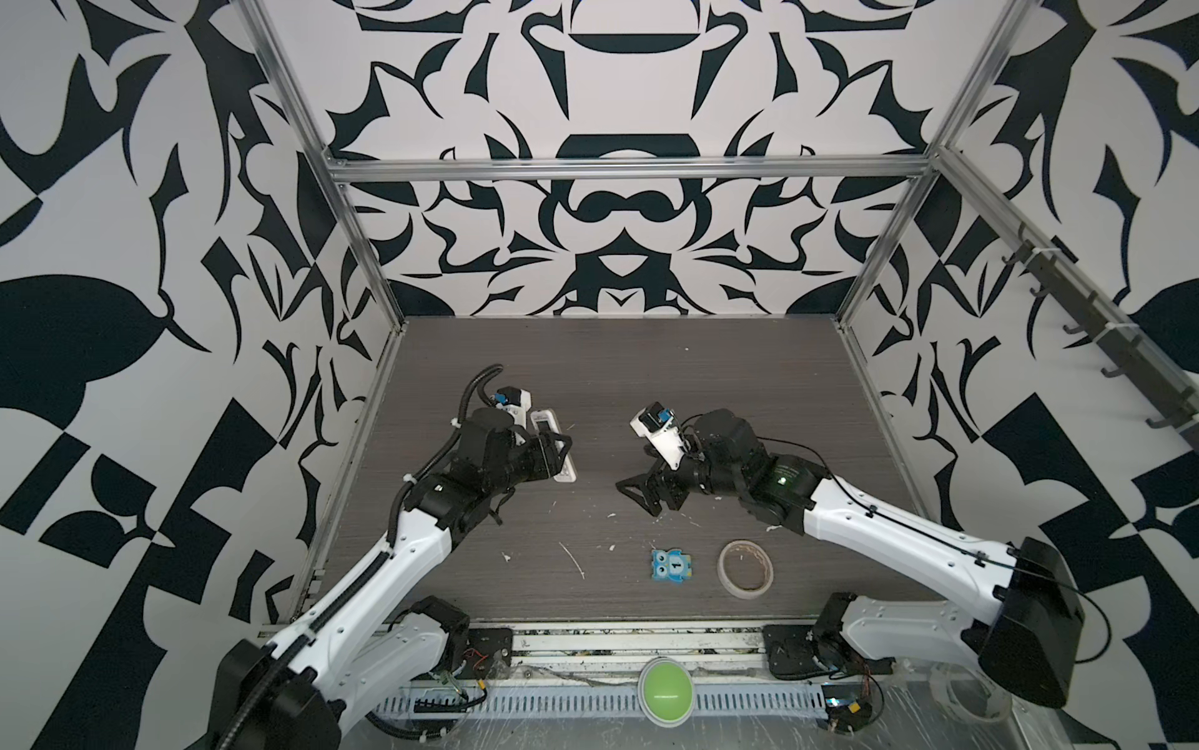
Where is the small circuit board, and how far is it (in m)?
(844, 701), 0.729 m
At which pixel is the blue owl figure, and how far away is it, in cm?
(675, 564), 82.9 cm
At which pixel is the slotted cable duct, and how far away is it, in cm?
(799, 700), 71.9 cm
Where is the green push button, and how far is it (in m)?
(671, 681), 0.715 m
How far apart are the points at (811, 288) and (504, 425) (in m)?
0.940
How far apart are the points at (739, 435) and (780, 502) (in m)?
0.087
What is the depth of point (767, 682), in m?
0.735
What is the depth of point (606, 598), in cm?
81.4
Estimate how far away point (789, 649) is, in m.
0.751
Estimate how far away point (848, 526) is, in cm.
50.5
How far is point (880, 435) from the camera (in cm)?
104.0
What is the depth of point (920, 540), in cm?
47.0
